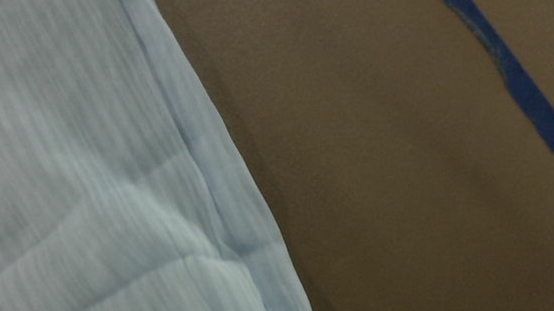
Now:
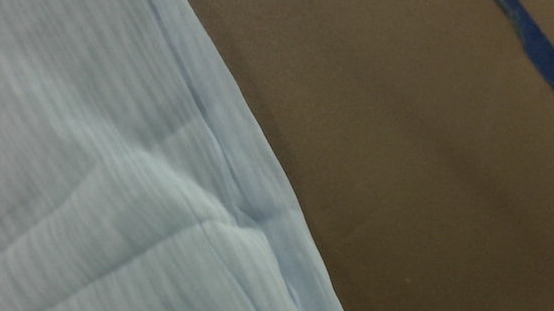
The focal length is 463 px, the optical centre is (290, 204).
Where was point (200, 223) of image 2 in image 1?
[183, 257]
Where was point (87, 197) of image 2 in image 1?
[73, 230]
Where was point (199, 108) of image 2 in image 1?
[185, 142]
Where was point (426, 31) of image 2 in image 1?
[409, 67]
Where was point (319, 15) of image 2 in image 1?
[303, 51]
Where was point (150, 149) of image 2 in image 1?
[136, 182]
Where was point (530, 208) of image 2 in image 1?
[511, 244]
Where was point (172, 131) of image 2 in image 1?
[158, 164]
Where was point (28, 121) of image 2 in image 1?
[17, 153]
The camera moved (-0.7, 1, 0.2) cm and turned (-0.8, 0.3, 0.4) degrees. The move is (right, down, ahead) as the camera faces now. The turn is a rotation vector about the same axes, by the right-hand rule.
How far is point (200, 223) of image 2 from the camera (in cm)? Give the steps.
In image 1: (183, 257)
Lens distortion: small
Corrected for the turn = (183, 257) rotated by (0.8, -0.3, -0.4) degrees = (181, 251)
Shift in y = 251 - 223 = 28 px
Pixels from centre = 251 - 204 = 47 px
Depth = (focal length × move down - pixels from centre × move ahead) / shift = (463 × 1 - 47 × 0.2) / 28 = (463 - 9.4) / 28 = 453.6 / 28 = 16.2 cm
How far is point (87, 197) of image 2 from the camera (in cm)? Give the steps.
In image 1: (73, 230)
Lens distortion: small
Corrected for the turn = (73, 230) rotated by (0.8, -0.3, -0.4) degrees = (70, 225)
Shift in y = 225 - 197 = 28 px
Pixels from centre = 225 - 204 = 21 px
Depth = (focal length × move down - pixels from centre × move ahead) / shift = (463 × 1 - 21 × 0.2) / 28 = (463 - 4.2) / 28 = 458.8 / 28 = 16.4 cm
